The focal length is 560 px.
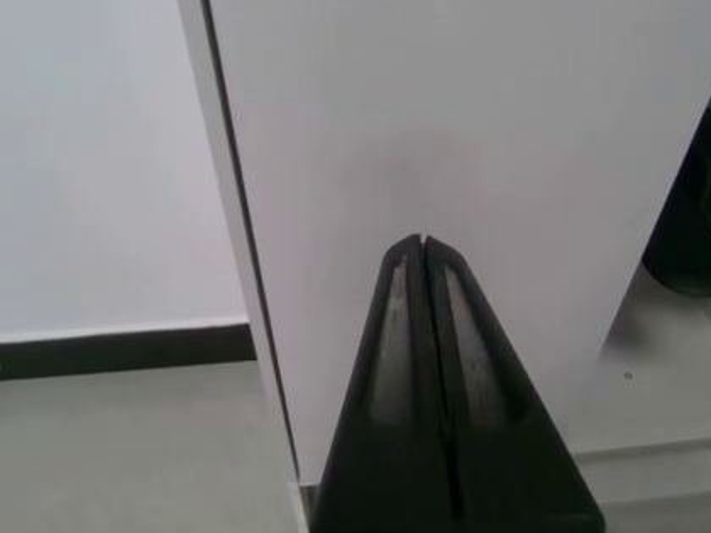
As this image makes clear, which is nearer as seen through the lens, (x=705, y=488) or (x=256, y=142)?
(x=256, y=142)

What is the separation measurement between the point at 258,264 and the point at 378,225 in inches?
2.44

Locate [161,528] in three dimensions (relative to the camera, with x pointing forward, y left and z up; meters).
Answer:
(0.582, 0.203, -0.276)

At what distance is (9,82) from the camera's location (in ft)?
1.555

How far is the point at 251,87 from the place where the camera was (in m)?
0.215

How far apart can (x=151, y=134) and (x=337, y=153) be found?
1.100 feet

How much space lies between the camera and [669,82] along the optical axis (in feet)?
0.788

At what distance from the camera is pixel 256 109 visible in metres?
0.221

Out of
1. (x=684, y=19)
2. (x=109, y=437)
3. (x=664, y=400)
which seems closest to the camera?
(x=684, y=19)

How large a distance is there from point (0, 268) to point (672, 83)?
641 millimetres

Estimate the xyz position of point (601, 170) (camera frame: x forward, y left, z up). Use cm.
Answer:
(26.8, -12.1, 4.7)

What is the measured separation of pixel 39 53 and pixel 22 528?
476 millimetres

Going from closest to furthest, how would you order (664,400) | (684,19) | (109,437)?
(684,19), (664,400), (109,437)

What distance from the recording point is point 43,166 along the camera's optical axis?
529 mm

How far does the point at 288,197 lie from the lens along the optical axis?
0.251 m

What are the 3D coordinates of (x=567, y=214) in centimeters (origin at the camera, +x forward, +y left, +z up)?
(28.5, -11.1, 2.7)

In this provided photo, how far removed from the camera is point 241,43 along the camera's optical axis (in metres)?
0.204

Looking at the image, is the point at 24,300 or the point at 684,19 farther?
the point at 24,300

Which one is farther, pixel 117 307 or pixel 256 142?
pixel 117 307

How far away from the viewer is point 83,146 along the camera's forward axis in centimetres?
51.8

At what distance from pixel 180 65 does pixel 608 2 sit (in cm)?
36.5

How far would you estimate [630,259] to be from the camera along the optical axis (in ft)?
1.032

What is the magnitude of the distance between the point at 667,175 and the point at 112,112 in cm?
44.3
